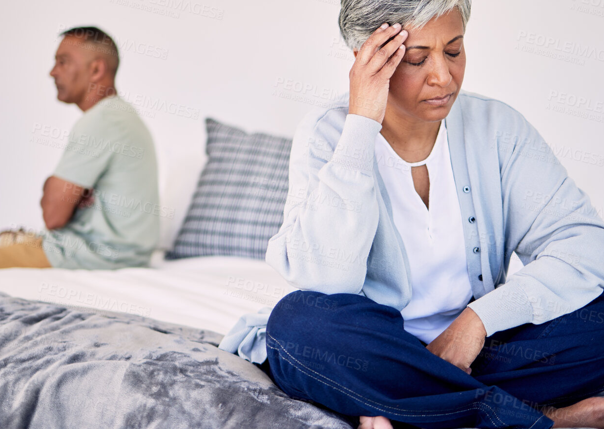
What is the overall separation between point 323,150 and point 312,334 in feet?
1.37

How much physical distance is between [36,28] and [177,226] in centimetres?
147

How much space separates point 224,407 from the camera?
1.14 metres

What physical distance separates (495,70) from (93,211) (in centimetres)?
168

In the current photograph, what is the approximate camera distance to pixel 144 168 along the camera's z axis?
2545 millimetres

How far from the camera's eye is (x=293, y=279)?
128 centimetres

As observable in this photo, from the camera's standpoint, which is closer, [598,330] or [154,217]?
[598,330]

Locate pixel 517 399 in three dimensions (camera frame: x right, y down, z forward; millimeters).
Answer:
(353, 303, 1113)

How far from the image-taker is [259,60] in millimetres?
3110

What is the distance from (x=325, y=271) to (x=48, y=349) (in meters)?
0.58

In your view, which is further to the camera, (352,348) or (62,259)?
(62,259)

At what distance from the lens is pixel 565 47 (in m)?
2.63

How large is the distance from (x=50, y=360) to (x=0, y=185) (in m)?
2.54

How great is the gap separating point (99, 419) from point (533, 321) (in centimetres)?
81

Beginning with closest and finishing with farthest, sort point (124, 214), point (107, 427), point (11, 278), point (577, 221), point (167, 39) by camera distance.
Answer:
point (107, 427)
point (577, 221)
point (11, 278)
point (124, 214)
point (167, 39)

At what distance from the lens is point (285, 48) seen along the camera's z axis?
306 cm

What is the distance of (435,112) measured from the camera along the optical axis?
4.48 ft

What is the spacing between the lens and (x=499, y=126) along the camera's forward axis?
150cm

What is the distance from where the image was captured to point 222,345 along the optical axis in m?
1.45

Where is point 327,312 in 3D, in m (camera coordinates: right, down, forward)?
(0.05, 0.17, 1.19)

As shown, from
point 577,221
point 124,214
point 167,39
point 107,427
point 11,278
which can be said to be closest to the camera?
point 107,427

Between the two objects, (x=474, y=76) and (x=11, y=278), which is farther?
(x=474, y=76)

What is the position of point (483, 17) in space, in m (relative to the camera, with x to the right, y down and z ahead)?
(0.74, -0.80, 2.75)
